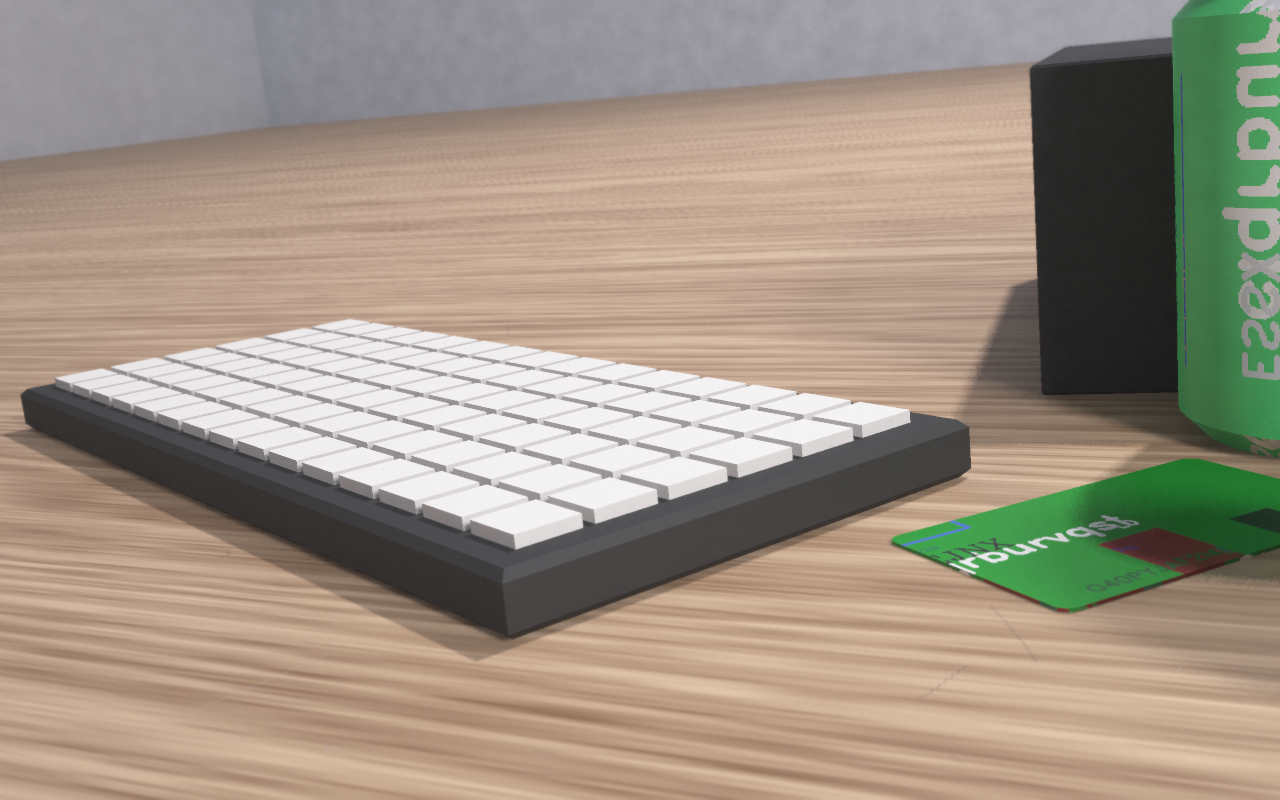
Please give distance of the keyboard at pixel (495, 460) from the surface at (45, 54). I need it in centimetres. Round it. Tell me briefly. Answer: About 416 centimetres.
Please give distance of the surface at (601, 449) from the card at pixel (1112, 534). I need it in centimetres. Round it. Tell me briefly. Answer: About 11 centimetres.
Please give distance of the surface at (621, 758) from the surface at (926, 317). I need it in centimetres. Round it. Tell me briefly. Answer: About 35 centimetres.
Please give distance of the surface at (1201, 407) from the surface at (16, 678). I need it in centimetres. Round it. Tell me briefly. Answer: About 27 centimetres.
Let me know the depth of the card at pixel (1112, 534). I need it in centimetres. Round it. Tell me briefly. Answer: Estimated at 30 centimetres.
What is the depth value of the surface at (621, 758) (centimetres)? Round it. Tell me briefly. Answer: Close to 23 centimetres.
Which is further into the scene, the surface at (677, 376) or the keyboard at pixel (495, 460)? Answer in a sentence. Answer: The surface at (677, 376) is the farther one.
